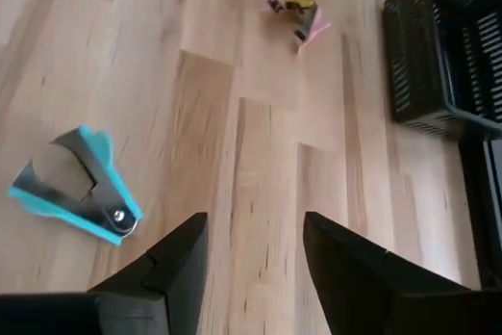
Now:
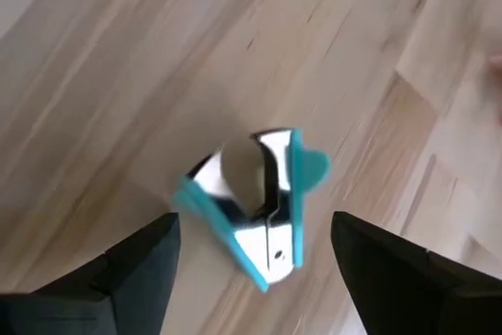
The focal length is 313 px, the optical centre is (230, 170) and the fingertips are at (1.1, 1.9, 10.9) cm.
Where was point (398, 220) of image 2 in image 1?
[229, 156]
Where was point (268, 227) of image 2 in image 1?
[98, 200]
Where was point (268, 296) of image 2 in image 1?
[126, 247]
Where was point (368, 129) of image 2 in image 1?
[173, 100]
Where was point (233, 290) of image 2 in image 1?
[102, 254]
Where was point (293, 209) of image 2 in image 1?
[111, 179]
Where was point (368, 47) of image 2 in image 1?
[149, 42]
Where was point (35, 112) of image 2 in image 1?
out of view
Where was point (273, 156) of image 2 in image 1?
[73, 149]
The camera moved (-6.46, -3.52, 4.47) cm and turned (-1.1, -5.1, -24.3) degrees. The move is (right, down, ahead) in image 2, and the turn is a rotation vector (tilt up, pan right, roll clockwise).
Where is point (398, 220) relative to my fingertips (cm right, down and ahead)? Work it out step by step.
Same point in image 1: (229, 156)
Lens distortion: small
Without the rotation = (229, 156) rotated by (1.1, 5.1, 24.3) degrees = (263, 157)
Shift in x = 263 - 398 = -135 px
Pixels from centre = 263 - 230 = 33 px
Depth = (focal length * move right - pixels from centre * move ahead) / shift = (313 * (-6.46) - 33 * 4.47) / (-135) = (-2021.98 - 147.51) / (-135) = -2169.49 / (-135) = 16.1 cm
Right of the camera = (x - centre x) * depth / focal length = (398 - 230) * 16.1 / 313 = 8.6 cm
Down from the camera = (y - centre y) * depth / focal length = (220 - 170) * 16.1 / 313 = 2.6 cm
Offset = (right, down, depth) - fingertips = (8.6, 2.6, 16.1) - (1.1, 1.9, 10.9) = (7.5, 0.7, 5.2) cm
Between the fingers? no
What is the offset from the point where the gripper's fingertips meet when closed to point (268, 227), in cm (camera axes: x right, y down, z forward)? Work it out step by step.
Same point in image 1: (98, 200)
Lens distortion: small
Without the rotation = (98, 200) rotated by (1.1, 5.1, 24.3) degrees = (130, 144)
Shift in x = 130 - 268 = -138 px
Pixels from centre = 130 - 230 = -100 px
Depth = (focal length * move right - pixels from centre * move ahead) / shift = (313 * (-6.46) - (-100) * 4.47) / (-138) = (-2021.98 - (-447)) / (-138) = -1574.98 / (-138) = 11.4 cm
Right of the camera = (x - centre x) * depth / focal length = (268 - 230) * 11.4 / 313 = 1.4 cm
Down from the camera = (y - centre y) * depth / focal length = (227 - 170) * 11.4 / 313 = 2.1 cm
Offset = (right, down, depth) - fingertips = (1.4, 2.1, 11.4) - (1.1, 1.9, 10.9) = (0.3, 0.2, 0.5) cm
Between the fingers? yes
